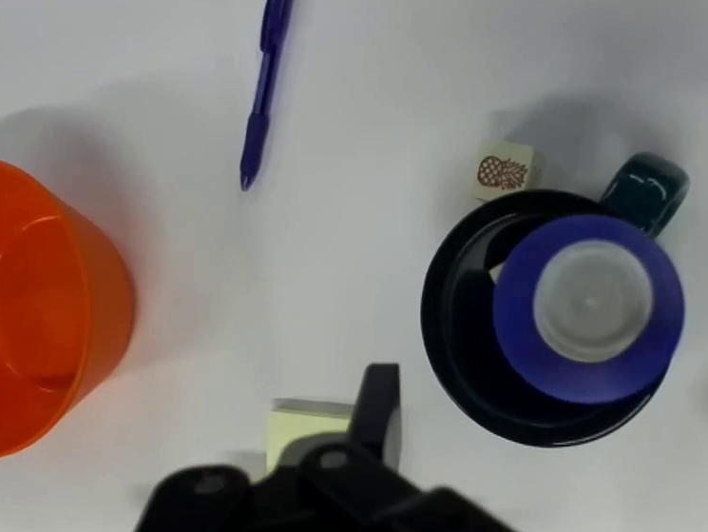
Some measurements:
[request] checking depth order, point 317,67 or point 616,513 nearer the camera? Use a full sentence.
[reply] Depth-wise, of point 317,67 and point 616,513, the nearer is point 616,513.
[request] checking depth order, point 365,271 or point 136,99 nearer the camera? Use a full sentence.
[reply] Depth-wise, of point 365,271 and point 136,99, the nearer is point 365,271.
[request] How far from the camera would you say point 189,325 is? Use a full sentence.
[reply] Measured from the camera, point 189,325 is 45.8 cm away.
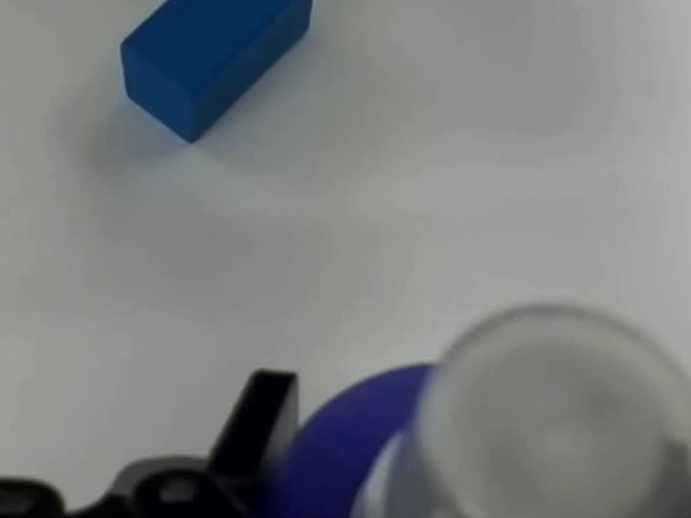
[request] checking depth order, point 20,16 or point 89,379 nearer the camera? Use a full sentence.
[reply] Depth-wise, of point 20,16 and point 89,379, the nearer is point 89,379.
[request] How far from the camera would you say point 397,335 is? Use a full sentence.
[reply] Measured from the camera, point 397,335 is 31.9 cm away.
